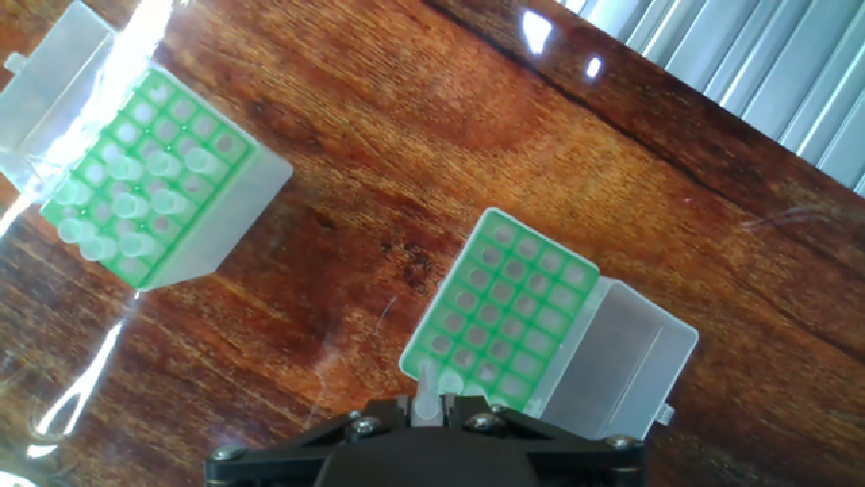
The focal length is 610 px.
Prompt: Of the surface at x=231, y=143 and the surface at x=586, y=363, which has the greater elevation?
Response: the surface at x=231, y=143

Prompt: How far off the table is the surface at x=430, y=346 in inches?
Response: 5.2 in

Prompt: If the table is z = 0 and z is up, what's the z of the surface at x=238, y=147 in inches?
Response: 5.2 in

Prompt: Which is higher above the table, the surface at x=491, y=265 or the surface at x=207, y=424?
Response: the surface at x=491, y=265

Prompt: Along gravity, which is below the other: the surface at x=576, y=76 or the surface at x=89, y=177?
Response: the surface at x=576, y=76

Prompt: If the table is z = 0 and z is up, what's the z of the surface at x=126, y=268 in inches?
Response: 5.3 in

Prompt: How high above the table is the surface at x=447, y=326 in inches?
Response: 5.2 in

